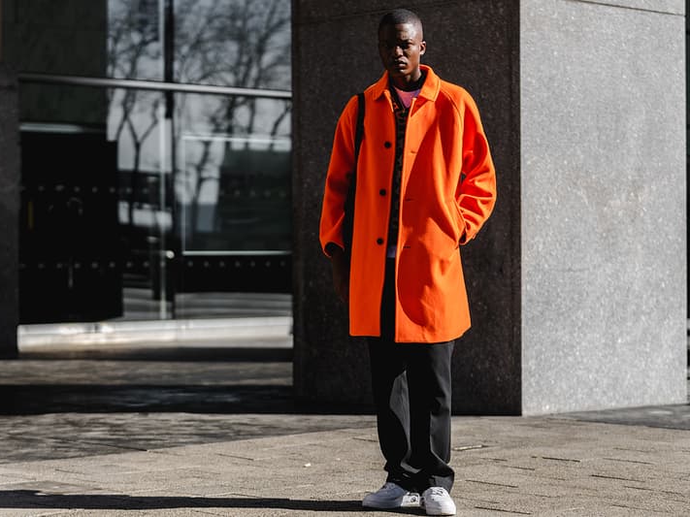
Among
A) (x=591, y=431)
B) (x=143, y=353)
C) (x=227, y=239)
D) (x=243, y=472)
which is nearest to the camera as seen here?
(x=243, y=472)

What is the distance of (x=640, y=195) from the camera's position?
32.5 ft

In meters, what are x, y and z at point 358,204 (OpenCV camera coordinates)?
(0.05, -0.21, 5.98)

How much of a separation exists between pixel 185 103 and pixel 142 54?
2.70ft

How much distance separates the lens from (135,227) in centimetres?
1776

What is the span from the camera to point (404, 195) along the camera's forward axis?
5.92 m

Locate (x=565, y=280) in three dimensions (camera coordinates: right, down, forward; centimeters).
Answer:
(136, 14, 949)

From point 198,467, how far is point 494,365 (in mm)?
2708

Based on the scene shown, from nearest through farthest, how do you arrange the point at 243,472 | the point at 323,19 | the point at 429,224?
the point at 429,224 → the point at 243,472 → the point at 323,19

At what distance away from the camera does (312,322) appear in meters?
10.2

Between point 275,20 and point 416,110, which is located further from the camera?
point 275,20

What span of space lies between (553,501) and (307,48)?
493cm

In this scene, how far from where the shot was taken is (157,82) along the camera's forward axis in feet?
58.4

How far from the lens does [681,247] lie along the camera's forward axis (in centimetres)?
1021

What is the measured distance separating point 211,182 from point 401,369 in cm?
1258

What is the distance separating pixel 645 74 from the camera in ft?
32.6

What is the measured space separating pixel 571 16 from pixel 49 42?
8.58m

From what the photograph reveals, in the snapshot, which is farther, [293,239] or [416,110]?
[293,239]

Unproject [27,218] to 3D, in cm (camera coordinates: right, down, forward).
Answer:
(-352, -44, 1700)

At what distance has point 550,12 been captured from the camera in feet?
30.9

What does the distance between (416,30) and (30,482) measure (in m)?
2.62

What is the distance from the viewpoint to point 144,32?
17623 mm

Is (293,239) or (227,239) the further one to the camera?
(227,239)
